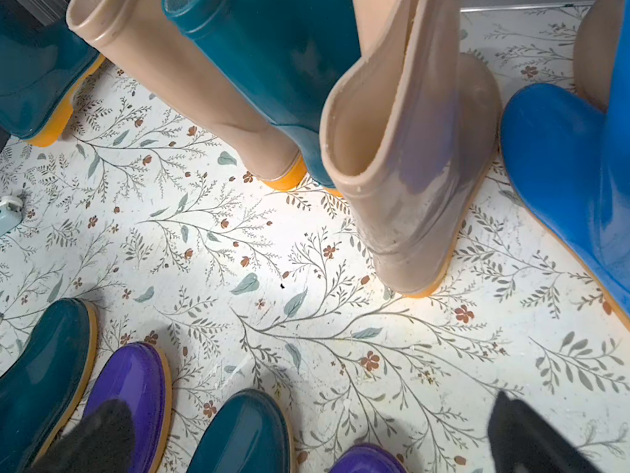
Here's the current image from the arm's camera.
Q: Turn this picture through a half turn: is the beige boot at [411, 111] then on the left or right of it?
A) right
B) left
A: B)
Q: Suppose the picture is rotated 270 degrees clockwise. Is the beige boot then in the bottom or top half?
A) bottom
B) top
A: B)
